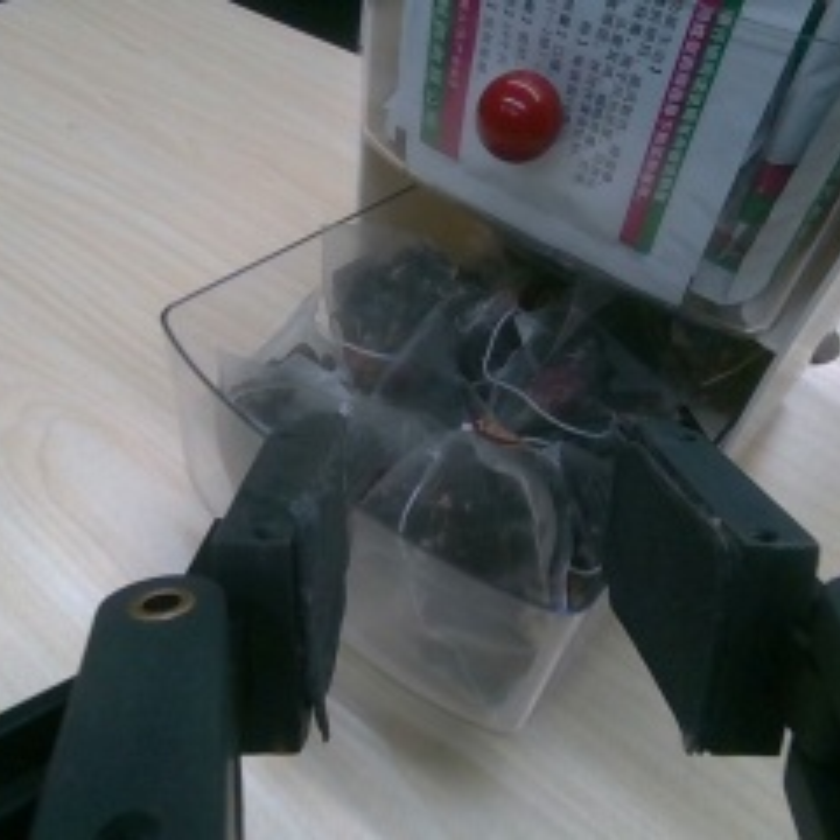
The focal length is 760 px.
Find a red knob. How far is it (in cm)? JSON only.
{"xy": [519, 113], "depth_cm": 14.7}
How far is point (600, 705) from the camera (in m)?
0.21
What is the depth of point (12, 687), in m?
0.20
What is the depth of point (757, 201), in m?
0.15
